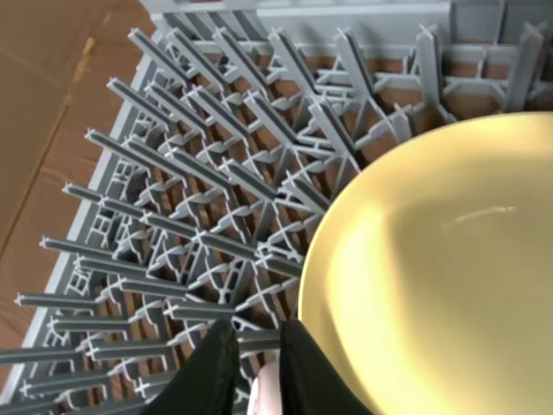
the depth at the spot at (547, 91)? No need to be exact.
Answer:
about 0.26 meters
Estimate how far from the lens the spot at (210, 195) is. No need to be exact.
Answer:
about 0.36 meters
Tell me the distance between the camera and the spot at (227, 241). No need to be exact.
Answer:
about 0.32 meters
does the spot at (221, 112) exceed 0.59 meters in distance from the camera
Answer:
no
What distance separates the spot at (69, 386) from the camera? No need to be exact.
Answer:
about 0.32 meters
For this image, determine the depth of the spot at (427, 60). No need to be exact.
Answer:
about 0.25 meters
What distance separates the spot at (65, 219) from the spot at (210, 195)? No need to be exact.
Answer:
about 0.23 meters
